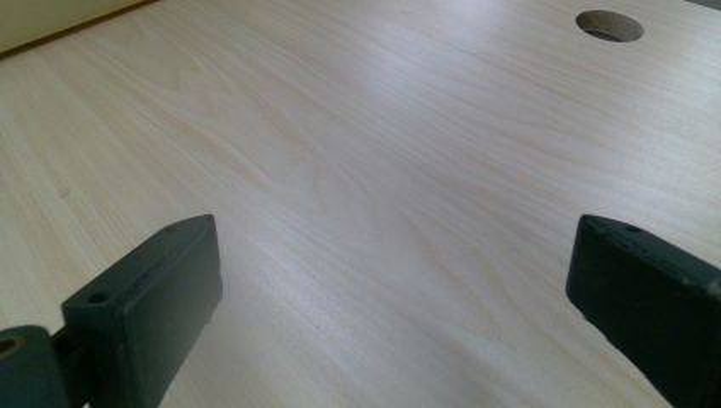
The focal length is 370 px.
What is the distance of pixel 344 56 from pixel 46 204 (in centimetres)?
19.8

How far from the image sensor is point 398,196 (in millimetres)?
188

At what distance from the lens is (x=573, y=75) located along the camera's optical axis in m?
0.248

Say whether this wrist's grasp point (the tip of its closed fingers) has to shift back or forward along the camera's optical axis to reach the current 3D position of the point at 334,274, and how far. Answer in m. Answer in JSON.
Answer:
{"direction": "forward", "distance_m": 0.050}

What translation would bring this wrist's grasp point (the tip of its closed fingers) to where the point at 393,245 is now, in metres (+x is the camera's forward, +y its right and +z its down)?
(0.059, 0.007, 0.013)

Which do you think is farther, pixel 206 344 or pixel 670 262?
pixel 206 344

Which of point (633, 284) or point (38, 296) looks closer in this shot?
point (633, 284)

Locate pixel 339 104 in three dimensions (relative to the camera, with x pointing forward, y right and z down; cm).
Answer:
(23.2, -1.3, -6.2)

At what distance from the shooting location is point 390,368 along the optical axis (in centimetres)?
13.9

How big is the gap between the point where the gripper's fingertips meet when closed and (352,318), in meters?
0.057

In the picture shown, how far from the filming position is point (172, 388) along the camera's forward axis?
136mm

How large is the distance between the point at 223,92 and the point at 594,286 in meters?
0.231

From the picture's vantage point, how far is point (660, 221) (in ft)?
0.584

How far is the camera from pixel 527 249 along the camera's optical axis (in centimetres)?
16.9

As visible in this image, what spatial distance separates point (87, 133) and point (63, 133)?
0.048ft

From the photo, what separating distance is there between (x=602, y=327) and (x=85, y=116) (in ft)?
0.920

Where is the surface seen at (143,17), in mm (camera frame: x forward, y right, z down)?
(302, -178, -153)

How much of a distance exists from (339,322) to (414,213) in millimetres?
64

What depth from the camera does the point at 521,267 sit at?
0.164m

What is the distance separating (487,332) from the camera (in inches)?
5.79

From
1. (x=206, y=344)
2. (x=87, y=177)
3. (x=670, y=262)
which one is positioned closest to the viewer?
(x=670, y=262)

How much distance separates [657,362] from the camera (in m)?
0.073

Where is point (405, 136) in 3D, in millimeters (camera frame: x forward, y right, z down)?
(214, 26, -39)

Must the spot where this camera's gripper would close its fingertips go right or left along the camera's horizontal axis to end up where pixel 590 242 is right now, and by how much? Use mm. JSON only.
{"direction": "right", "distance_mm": 45}

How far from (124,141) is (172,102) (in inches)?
1.55

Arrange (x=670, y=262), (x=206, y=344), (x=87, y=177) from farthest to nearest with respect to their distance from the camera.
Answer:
(x=87, y=177) > (x=206, y=344) > (x=670, y=262)

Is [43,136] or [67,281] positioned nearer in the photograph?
[67,281]
